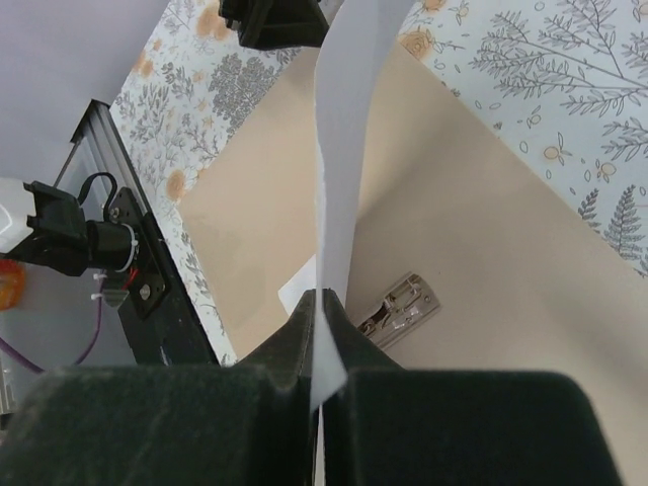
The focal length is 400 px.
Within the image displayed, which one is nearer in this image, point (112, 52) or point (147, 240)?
point (147, 240)

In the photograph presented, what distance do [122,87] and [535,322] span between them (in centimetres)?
67.5

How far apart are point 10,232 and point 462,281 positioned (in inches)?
16.98

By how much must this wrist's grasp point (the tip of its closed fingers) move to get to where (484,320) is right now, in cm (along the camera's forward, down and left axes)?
(12.0, 3.0, -11.0)

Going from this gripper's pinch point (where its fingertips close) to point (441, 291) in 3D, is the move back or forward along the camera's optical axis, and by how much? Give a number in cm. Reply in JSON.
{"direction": "forward", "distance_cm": 13.9}

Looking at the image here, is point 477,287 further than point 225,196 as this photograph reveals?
No

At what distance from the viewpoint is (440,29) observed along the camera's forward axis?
317mm

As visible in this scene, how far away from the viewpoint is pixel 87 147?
686 mm

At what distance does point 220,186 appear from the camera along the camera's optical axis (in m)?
0.453

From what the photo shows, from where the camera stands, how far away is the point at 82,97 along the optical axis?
665mm

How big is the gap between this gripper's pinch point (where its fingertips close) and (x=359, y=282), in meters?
0.181

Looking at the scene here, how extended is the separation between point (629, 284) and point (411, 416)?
0.846 ft

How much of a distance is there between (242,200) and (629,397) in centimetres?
35.8

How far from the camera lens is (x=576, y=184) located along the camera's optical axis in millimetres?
248

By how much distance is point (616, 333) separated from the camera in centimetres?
22.7

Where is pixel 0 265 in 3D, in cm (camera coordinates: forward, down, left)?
(75.3, 3.5, 62.1)

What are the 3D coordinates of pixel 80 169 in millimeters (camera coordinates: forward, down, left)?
(693, -137, 429)

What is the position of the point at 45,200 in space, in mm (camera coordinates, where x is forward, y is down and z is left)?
(430, -51, 306)

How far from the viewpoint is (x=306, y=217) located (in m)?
0.373

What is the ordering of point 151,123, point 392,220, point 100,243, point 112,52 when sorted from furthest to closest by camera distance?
point 112,52 > point 151,123 > point 100,243 > point 392,220

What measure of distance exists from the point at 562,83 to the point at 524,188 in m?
0.073

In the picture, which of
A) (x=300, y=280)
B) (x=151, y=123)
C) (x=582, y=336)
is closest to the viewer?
(x=582, y=336)

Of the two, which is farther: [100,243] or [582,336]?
[100,243]

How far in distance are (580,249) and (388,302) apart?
134 mm

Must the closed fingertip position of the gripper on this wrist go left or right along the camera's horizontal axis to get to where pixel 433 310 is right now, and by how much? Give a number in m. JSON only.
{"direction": "right", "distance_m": 0.081}

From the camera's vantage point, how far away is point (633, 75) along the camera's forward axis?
0.238 meters

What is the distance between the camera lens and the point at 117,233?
1.655 feet
